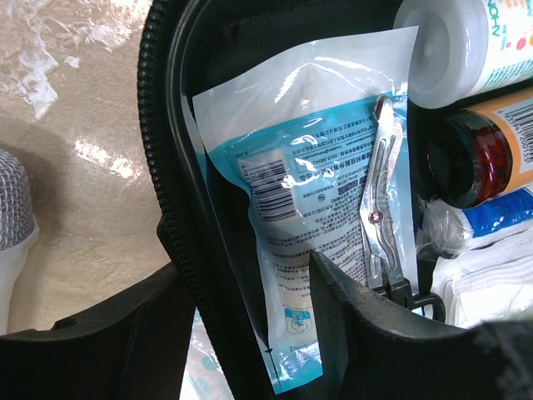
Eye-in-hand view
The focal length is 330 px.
Quick one: lateral offset from the jaws to the white bottle? (Unit: m) Roughly is fine. 0.08 meters to the right
What's the approach distance from the fingertips to the white bottle? (Unit: m) Roughly is fine. around 0.03 meters
The blue-white pouch seen at (287,129) right of the gripper? yes
How far ahead of the fingertips, along the gripper's axis, is the blue-white pouch seen at (287,129)? (Unit: m) Roughly is fine. around 0.03 meters
